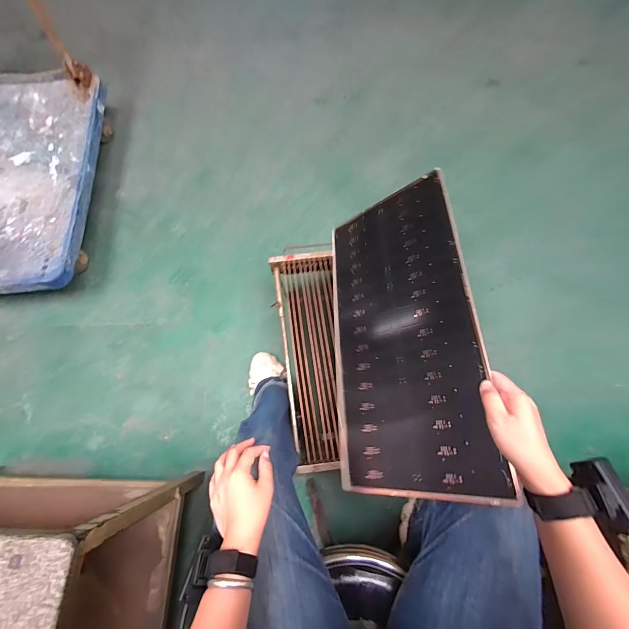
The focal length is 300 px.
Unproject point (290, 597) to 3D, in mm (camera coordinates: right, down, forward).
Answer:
(-31, 371, 397)

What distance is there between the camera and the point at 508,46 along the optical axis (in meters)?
1.480

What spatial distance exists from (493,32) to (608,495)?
209.5cm

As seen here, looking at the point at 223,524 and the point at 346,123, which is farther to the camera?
the point at 346,123

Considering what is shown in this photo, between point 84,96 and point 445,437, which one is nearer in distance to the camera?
point 445,437

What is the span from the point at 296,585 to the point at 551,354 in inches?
43.03

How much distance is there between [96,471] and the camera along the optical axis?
0.863 m

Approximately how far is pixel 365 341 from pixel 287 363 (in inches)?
12.26

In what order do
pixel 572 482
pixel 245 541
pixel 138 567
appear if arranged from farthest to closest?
pixel 138 567
pixel 245 541
pixel 572 482

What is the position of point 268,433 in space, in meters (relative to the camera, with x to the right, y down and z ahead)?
(-0.085, 0.221, 0.561)

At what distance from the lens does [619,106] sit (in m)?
1.231

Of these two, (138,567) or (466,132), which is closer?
(138,567)

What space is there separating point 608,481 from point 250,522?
0.414m

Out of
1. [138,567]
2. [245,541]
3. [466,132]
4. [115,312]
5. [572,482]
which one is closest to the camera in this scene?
[572,482]

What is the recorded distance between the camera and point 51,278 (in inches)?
35.59

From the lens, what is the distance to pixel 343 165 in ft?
3.995

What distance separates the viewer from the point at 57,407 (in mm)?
927

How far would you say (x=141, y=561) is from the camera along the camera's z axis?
26.07 inches

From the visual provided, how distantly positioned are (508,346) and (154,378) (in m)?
1.247

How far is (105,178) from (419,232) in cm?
128.8

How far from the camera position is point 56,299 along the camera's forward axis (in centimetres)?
105.2

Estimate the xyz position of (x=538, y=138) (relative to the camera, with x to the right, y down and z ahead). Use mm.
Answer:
(965, -761, 1304)

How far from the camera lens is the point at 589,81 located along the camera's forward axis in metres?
1.323
